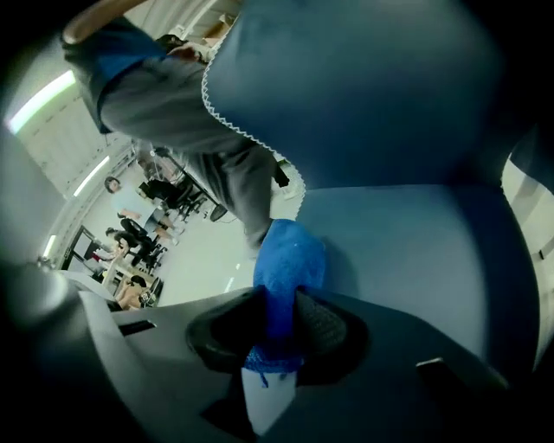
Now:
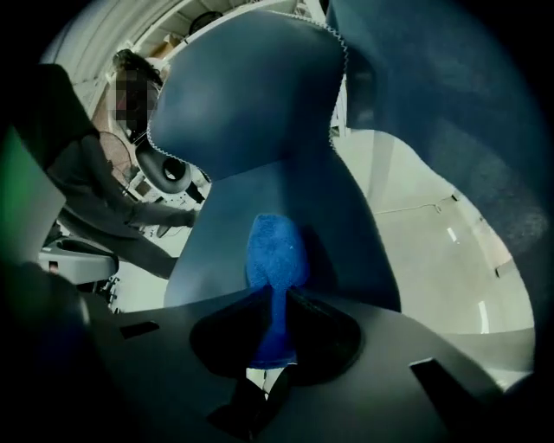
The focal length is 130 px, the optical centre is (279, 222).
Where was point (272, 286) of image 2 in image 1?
on the gripper
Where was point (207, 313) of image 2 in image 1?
on the gripper
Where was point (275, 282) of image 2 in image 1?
on the gripper
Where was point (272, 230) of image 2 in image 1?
moved
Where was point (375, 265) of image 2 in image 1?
moved
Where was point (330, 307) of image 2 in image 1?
on the gripper
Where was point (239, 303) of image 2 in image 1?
on the gripper
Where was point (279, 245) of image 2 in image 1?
moved
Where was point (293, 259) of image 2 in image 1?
on the gripper
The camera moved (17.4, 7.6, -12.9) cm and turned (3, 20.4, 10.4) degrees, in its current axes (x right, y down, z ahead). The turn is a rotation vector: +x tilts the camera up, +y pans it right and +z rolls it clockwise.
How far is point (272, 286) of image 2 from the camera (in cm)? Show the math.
Match in image 1: it moves with the camera, so can't triangulate
Depth by eye ≈ 10.6 cm
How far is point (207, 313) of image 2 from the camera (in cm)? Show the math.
Match in image 1: it moves with the camera, so can't triangulate
Depth by eye ≈ 5.2 cm
